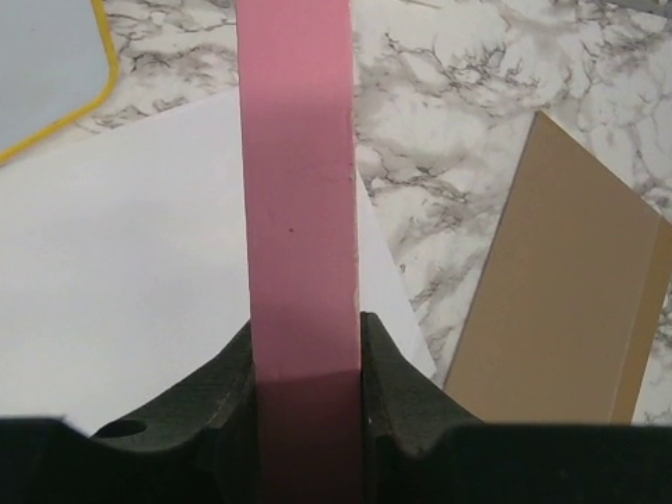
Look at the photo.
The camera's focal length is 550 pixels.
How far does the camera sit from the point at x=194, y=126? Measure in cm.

40

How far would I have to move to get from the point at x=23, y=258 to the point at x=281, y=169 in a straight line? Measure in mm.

312

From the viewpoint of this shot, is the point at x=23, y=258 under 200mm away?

No.

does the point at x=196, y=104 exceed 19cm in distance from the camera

Yes.

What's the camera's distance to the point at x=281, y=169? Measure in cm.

10

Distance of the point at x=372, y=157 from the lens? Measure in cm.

48

